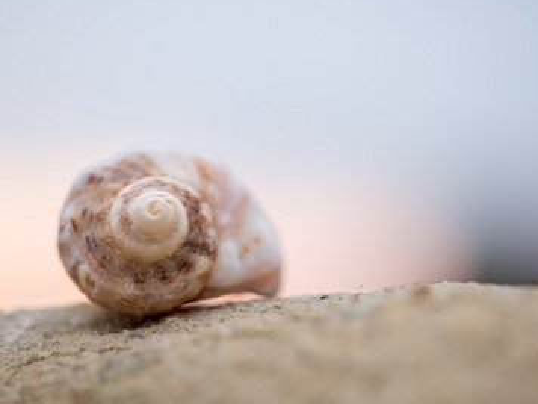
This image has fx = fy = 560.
For this image, determine the depth of the seashell at (165, 232). Answer in a sentence.
Answer: Its depth is about 0.068 metres.
I want to know how far pixel (425, 357) is from the camera. Tell me briefly.
Answer: 0.039 metres.
What depth does the camera see pixel (150, 220) at? Tell me briefly.
Answer: Looks like 0.067 metres.
